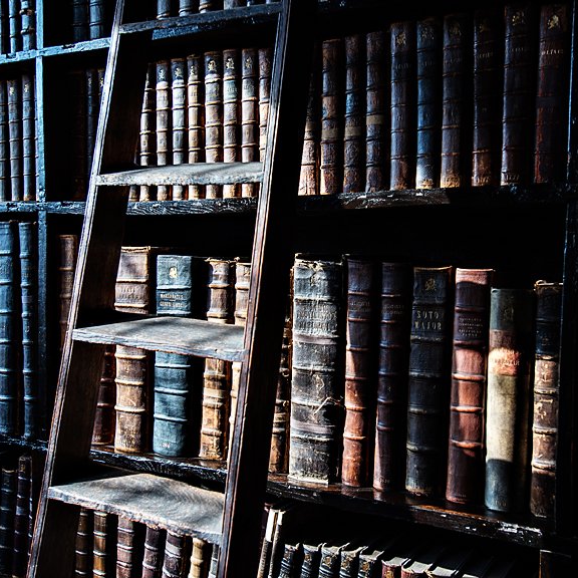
Tell me the distance between the camera and the ladder rung at (151, 502). [cm] Seen from the camera, the ladder rung at (151, 502) lies at a depth of 124 cm.
What depth would a depth sensor at the camera report for the shelf board at (412, 511)? [cm] The shelf board at (412, 511) lies at roughly 137 cm from the camera.
